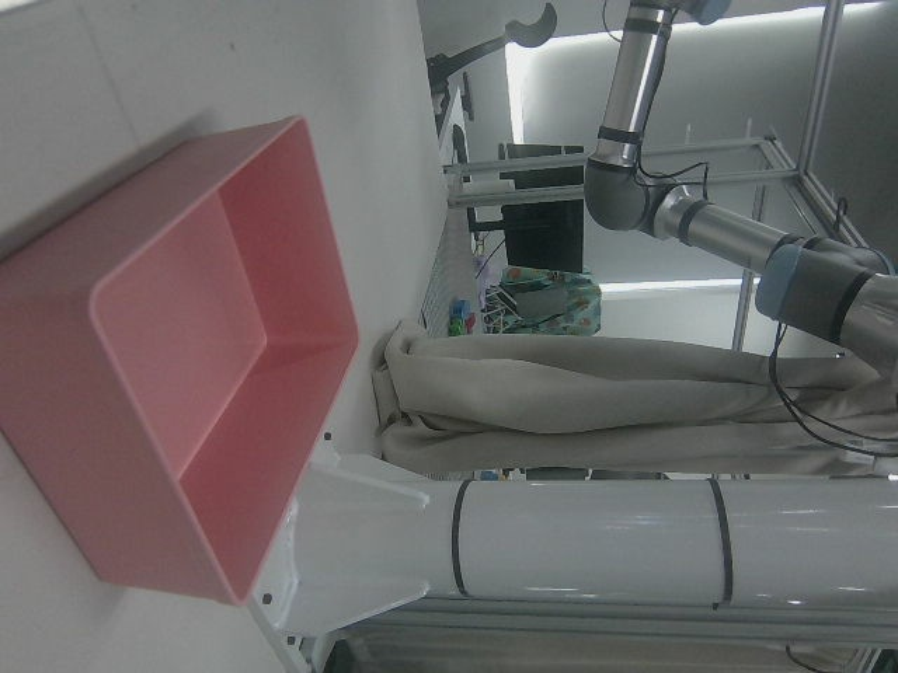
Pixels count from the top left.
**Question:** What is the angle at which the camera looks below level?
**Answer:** roughly 11°

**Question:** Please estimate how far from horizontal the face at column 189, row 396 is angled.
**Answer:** roughly 0°

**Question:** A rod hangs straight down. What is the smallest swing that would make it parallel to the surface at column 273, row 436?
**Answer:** roughly 3°

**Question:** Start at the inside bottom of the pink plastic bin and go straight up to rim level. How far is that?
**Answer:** roughly 3.9 inches

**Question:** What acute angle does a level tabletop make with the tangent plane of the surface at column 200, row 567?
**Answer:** roughly 85°

